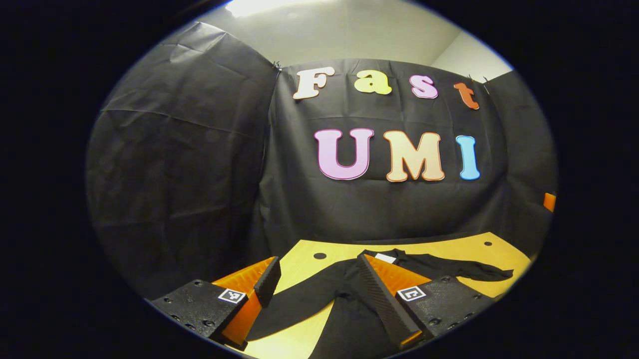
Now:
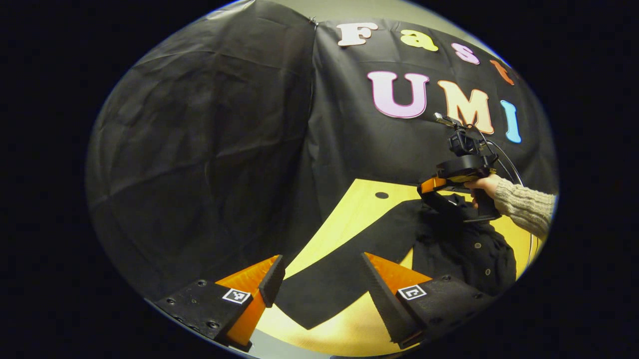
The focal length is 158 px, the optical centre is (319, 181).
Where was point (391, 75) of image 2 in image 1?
[337, 132]
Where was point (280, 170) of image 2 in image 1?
[227, 232]
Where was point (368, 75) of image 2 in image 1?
[315, 134]
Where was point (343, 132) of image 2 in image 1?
[289, 194]
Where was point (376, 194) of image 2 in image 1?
[315, 255]
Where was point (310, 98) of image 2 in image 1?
[261, 159]
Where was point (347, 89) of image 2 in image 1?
[295, 151]
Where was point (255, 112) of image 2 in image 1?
[203, 180]
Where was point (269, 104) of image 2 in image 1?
[217, 171]
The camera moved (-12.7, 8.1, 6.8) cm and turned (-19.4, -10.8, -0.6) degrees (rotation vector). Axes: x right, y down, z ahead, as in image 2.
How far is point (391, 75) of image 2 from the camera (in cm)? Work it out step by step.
Match in image 1: (337, 132)
Lens distortion: too large to triangulate
Depth by eye ≈ 56.9 cm
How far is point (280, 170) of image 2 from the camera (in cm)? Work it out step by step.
Match in image 1: (227, 232)
Lens distortion: too large to triangulate
Depth by eye ≈ 61.8 cm
